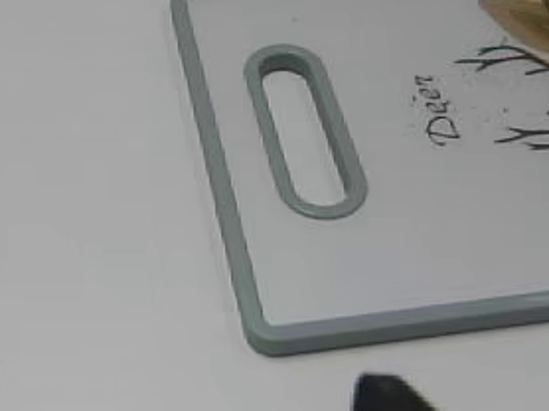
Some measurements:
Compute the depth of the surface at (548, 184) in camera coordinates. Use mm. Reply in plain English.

The distance from the camera to the surface at (548, 184) is 438 millimeters.

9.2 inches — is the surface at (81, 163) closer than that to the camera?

No

